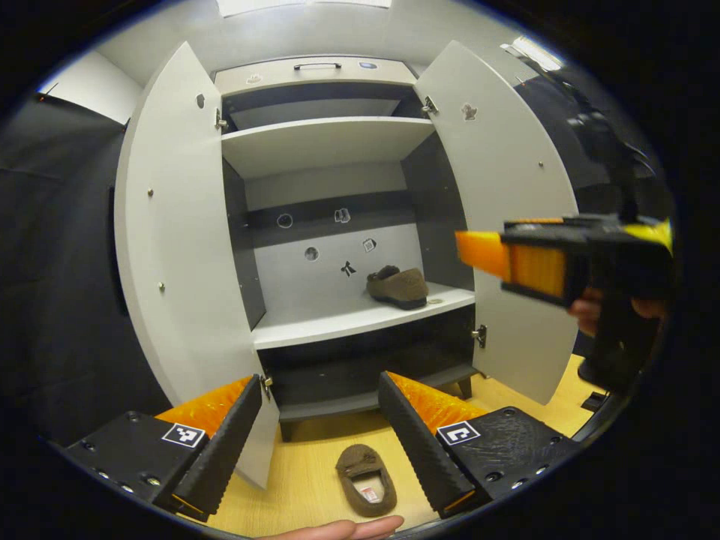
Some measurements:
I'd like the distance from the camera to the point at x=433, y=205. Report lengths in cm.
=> Approximately 52.3 centimeters
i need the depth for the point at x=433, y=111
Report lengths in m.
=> Approximately 0.392 meters
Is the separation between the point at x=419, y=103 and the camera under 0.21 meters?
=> No
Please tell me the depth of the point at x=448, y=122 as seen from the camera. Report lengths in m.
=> Approximately 0.368 meters
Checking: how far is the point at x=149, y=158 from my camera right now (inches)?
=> Approximately 4.9 inches
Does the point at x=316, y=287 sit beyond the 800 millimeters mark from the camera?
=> No
